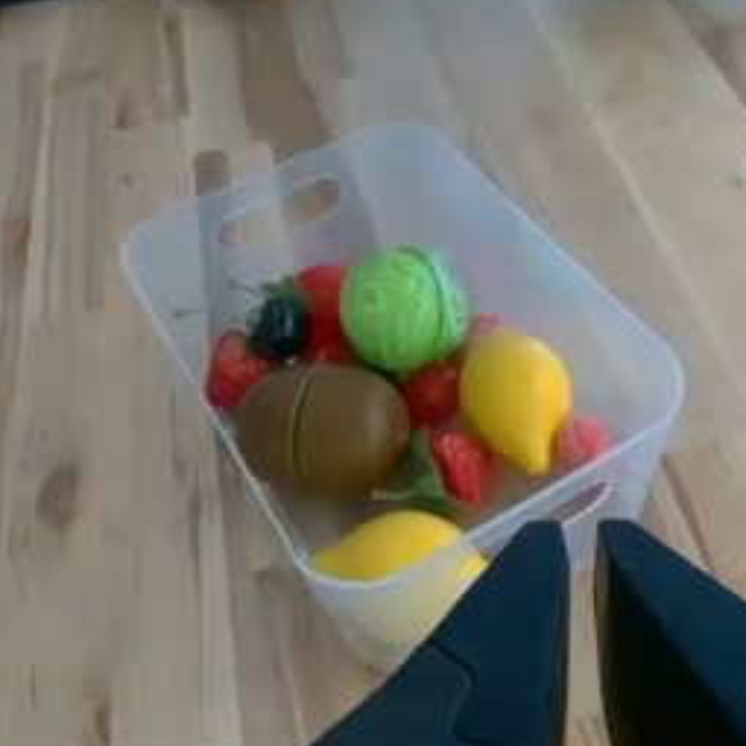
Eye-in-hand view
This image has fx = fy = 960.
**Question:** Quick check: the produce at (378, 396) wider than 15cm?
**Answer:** no

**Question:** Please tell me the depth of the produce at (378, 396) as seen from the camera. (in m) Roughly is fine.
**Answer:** 0.36m

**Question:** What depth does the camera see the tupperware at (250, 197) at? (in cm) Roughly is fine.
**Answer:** 39cm

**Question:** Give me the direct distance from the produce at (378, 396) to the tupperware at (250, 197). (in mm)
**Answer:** 102mm

